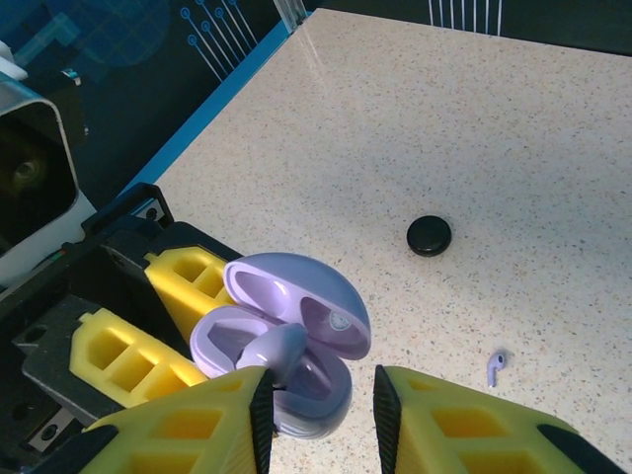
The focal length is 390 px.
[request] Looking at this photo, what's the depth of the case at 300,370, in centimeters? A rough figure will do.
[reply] About 10 centimeters from the camera.
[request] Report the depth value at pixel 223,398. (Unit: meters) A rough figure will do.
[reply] Close to 0.07 meters.
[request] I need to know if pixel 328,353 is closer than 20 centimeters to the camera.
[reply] Yes.
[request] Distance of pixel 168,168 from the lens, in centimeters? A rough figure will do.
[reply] It's roughly 69 centimeters from the lens.
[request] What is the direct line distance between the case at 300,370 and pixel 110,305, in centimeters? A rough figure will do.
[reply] Approximately 9 centimeters.
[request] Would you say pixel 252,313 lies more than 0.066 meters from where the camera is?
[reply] Yes.
